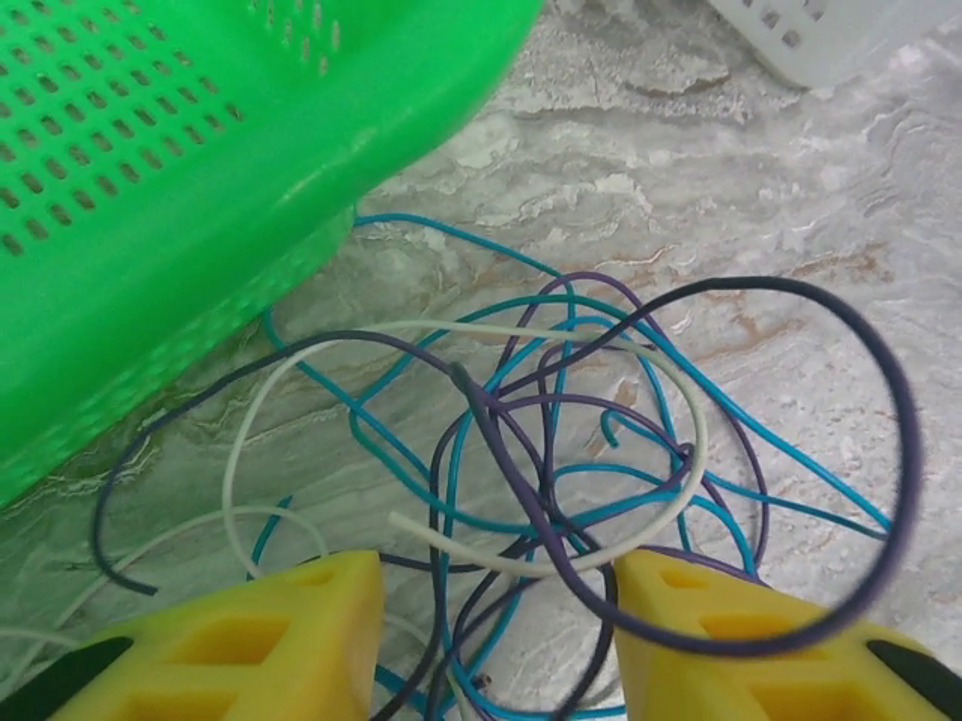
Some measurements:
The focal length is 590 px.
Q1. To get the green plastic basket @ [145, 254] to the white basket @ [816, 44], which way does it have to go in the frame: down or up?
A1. up

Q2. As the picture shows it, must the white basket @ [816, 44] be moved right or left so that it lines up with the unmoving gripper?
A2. left

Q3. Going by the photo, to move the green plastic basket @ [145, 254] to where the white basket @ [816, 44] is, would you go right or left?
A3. right

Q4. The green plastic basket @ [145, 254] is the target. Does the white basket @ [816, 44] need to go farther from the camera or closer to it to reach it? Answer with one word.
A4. closer

